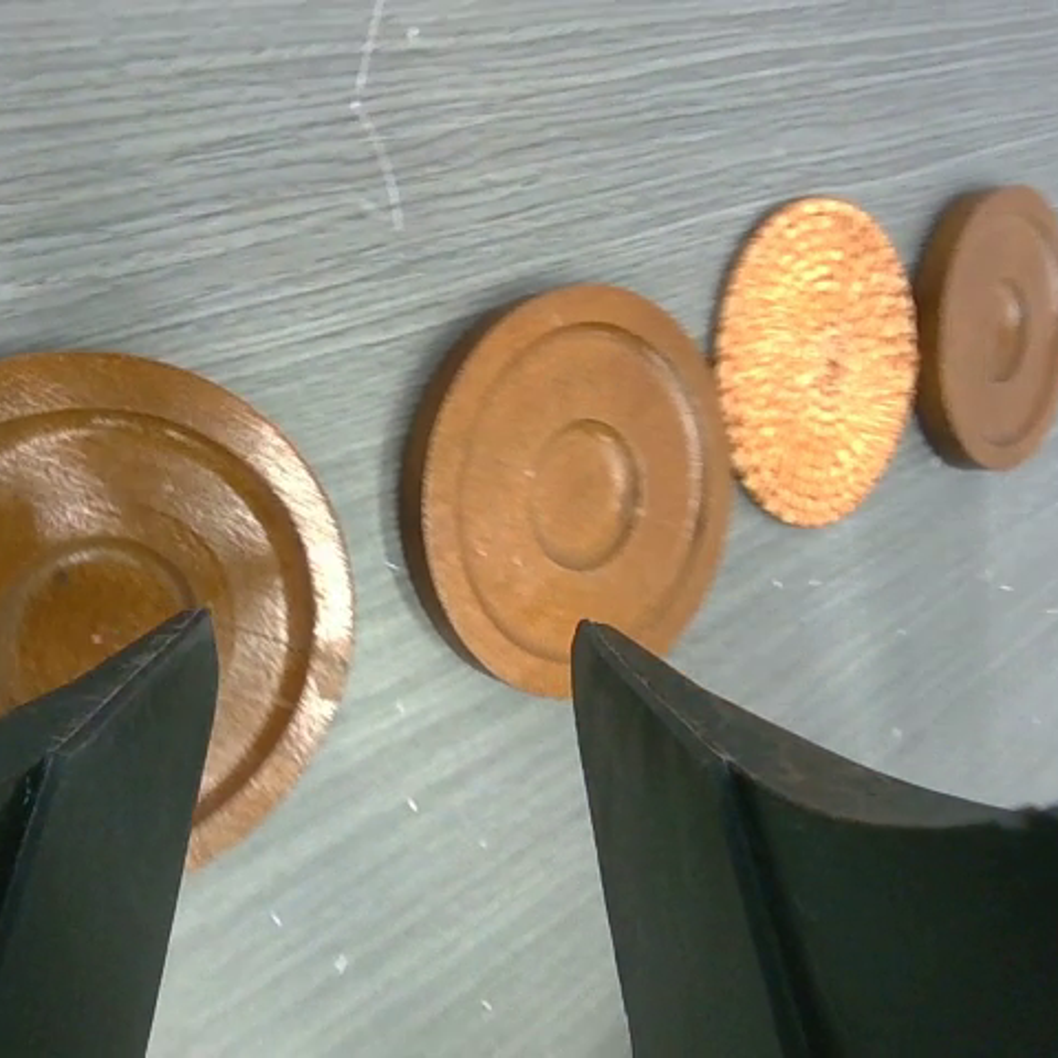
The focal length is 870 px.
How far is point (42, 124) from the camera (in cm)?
15.9
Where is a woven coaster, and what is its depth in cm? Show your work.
Location: (816, 331)
Edges: (816, 199), (816, 525)
Size in the image = 525 − 199 = 326 px
Physical size ≈ 10.6 cm
Depth = focal length × physical size / size in the image = 870 × 10.6 / 326 = 28.3 cm
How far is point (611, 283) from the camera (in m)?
0.237
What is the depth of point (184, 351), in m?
0.178
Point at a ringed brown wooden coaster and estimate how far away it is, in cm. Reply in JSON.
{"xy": [42, 505], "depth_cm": 15.8}
